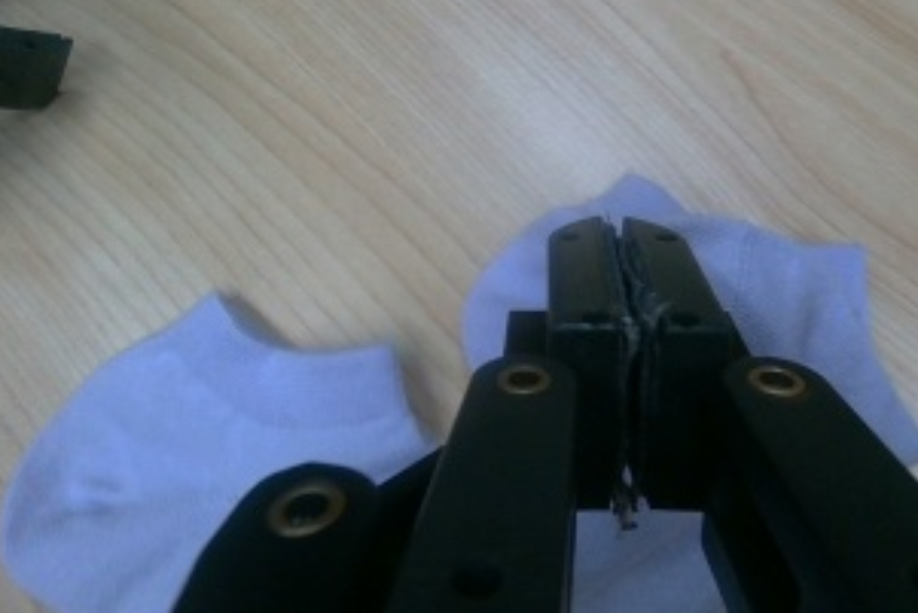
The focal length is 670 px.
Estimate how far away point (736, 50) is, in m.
0.202
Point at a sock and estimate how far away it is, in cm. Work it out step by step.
Position in the image: (211, 407)
Opposite edges: (3, 563), (367, 345)
Size in the image = √((367 - 3)² + (563 - 345)²) = 424 px
Actual size ≈ 9.6 cm
Distance = focal length · actual size / size in the image = 670 · 9.6 / 424 = 15.2 cm
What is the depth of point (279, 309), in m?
0.176
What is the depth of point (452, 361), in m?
0.171
